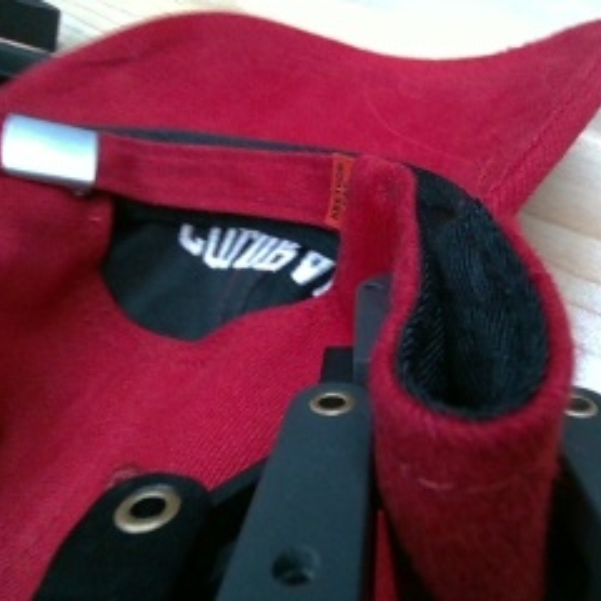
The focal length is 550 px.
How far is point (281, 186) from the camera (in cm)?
16.3
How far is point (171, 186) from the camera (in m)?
0.166
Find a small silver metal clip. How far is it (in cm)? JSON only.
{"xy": [48, 151], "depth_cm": 15.6}
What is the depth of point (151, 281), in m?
0.174
